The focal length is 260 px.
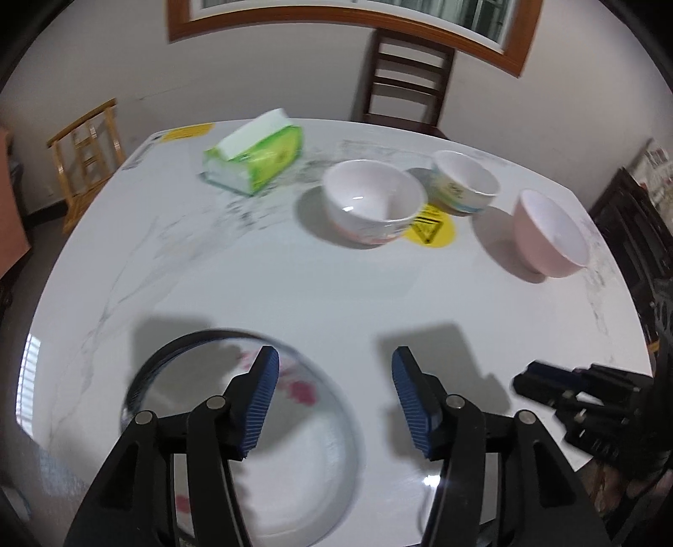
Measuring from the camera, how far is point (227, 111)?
0.865 m

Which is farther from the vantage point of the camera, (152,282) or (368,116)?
(368,116)

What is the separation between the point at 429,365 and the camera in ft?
0.761

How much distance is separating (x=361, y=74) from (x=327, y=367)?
1097 mm

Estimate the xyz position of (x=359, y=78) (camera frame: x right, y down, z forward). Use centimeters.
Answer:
(9.8, -84.9, 80.4)

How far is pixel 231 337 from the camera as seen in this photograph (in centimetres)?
20.0

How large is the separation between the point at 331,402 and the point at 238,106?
3.804ft

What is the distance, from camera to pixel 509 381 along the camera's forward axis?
22.6cm

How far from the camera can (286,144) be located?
1.104 ft

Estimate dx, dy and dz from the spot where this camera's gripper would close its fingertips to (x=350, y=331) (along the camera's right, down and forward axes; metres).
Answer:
(0.015, 0.009, 0.114)

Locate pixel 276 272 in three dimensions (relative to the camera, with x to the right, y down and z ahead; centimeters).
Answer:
(-6.3, -1.5, 27.3)

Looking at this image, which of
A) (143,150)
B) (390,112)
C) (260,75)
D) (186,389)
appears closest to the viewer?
(186,389)

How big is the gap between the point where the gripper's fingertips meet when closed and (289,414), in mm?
107

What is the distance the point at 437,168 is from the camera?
32.2cm

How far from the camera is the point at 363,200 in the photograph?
33.0 centimetres

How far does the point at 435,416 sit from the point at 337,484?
163mm

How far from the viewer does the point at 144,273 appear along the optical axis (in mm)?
254

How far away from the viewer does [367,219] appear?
0.787ft

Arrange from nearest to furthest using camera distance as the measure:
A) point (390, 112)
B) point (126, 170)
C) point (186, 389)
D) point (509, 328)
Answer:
point (186, 389), point (509, 328), point (126, 170), point (390, 112)

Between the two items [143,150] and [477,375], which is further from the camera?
[143,150]

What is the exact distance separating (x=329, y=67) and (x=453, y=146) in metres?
0.661

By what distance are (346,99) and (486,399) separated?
1135 mm

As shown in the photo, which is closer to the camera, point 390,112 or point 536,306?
point 536,306

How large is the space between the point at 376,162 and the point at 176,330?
301 mm

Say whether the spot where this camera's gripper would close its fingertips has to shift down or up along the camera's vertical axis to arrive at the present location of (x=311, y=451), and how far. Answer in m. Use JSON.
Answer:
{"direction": "down", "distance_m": 0.102}

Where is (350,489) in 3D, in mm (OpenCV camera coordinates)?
(13, 169, 167)

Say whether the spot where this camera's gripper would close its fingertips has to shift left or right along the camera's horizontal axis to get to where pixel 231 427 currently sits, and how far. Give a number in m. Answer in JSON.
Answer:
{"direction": "left", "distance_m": 0.032}
